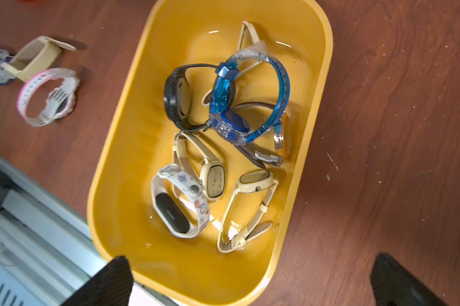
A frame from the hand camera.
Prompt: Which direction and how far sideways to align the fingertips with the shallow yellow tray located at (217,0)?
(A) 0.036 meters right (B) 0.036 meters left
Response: (B) 0.036 meters left

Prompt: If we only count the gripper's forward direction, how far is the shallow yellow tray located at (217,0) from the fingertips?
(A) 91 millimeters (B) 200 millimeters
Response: (B) 200 millimeters

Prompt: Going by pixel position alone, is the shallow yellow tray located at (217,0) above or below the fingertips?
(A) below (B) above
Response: (B) above

